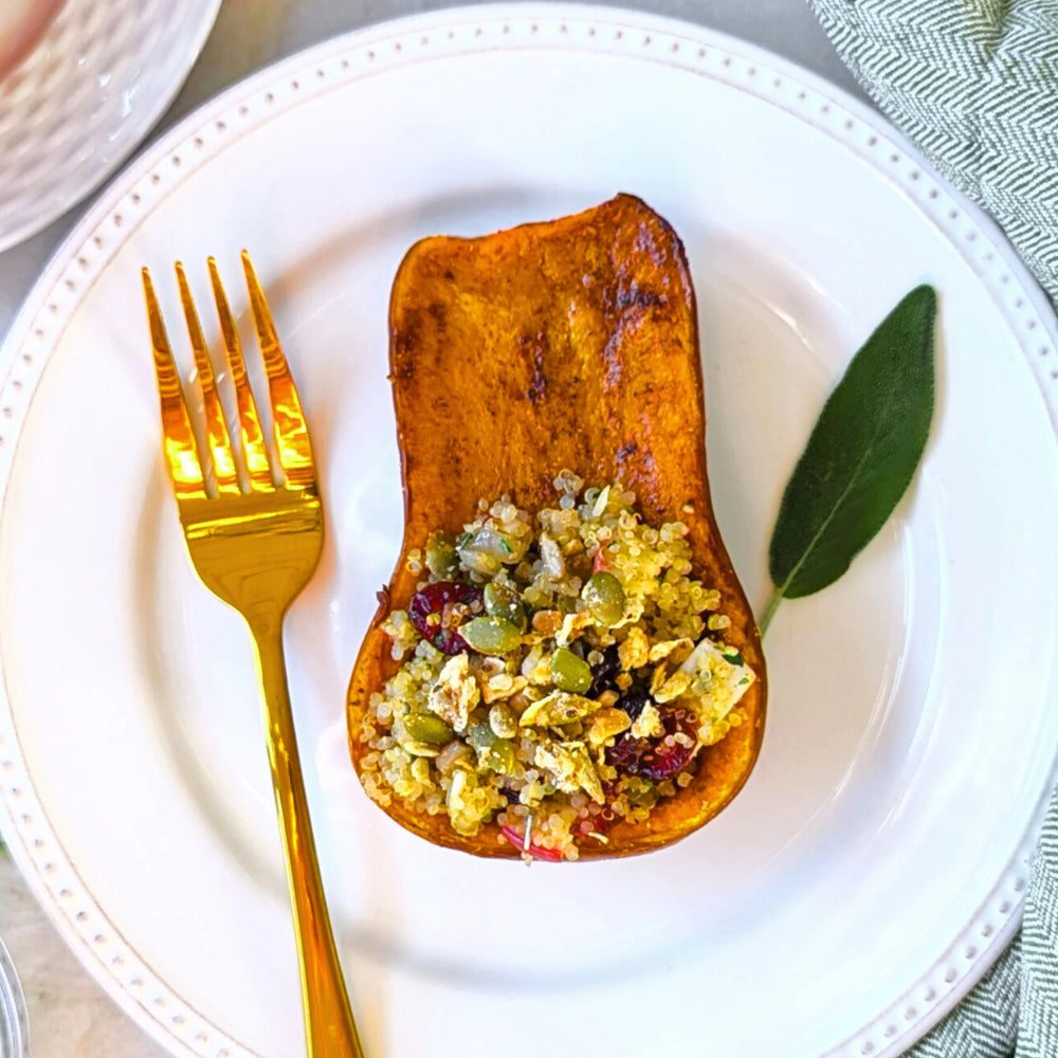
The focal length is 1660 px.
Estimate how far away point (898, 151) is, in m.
0.331
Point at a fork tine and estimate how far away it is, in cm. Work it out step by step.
Location: (280, 391)
Edge pixels: (244, 250), (304, 487)
Size in the image = sqrt((304 - 244)^2 + (487 - 250)^2) = 244 px
Actual size: about 5.0 cm
Distance = focal length * actual size / size in the image = 1660 * 5.0 / 244 = 34.0 cm
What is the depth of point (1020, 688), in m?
0.333
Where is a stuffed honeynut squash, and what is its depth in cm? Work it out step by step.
Location: (554, 554)
Edge pixels: (554, 221), (560, 856)
Size in the image = sqrt((560 - 554)^2 + (856 - 221)^2) = 635 px
Actual size: about 12.0 cm
Distance = focal length * actual size / size in the image = 1660 * 12.0 / 635 = 31.4 cm
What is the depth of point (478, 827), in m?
0.309
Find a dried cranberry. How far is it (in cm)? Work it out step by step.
Location: (656, 749)
Edge pixels: (615, 767), (694, 728)
Size in the image = sqrt((694 - 615)^2 + (767 - 728)^2) = 88 px
Actual size: about 1.6 cm
Distance = focal length * actual size / size in the image = 1660 * 1.6 / 88 = 30.2 cm
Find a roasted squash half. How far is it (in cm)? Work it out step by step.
Location: (554, 406)
Edge pixels: (528, 226), (613, 851)
Size in the image = sqrt((613 - 528)^2 + (851 - 226)^2) = 631 px
Actual size: about 12.2 cm
Distance = focal length * actual size / size in the image = 1660 * 12.2 / 631 = 32.1 cm
